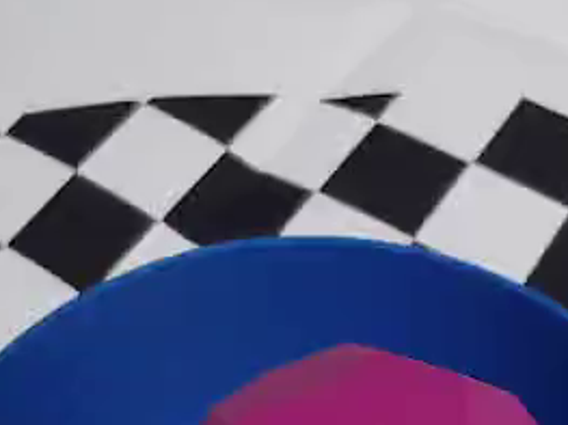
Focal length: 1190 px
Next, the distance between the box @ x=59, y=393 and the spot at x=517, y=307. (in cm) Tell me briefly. Going straight from the box @ x=59, y=393 to the spot at x=517, y=307 covers 6.3 cm.
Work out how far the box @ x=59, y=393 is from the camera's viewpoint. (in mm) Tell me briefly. The estimated depth of the box @ x=59, y=393 from the camera is 158 mm.
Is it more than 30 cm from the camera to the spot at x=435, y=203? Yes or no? No
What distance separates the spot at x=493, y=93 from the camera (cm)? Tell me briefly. The spot at x=493, y=93 has a depth from the camera of 22.7 cm.
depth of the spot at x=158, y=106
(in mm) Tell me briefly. The estimated depth of the spot at x=158, y=106 from the camera is 229 mm.
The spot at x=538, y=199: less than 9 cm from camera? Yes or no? No
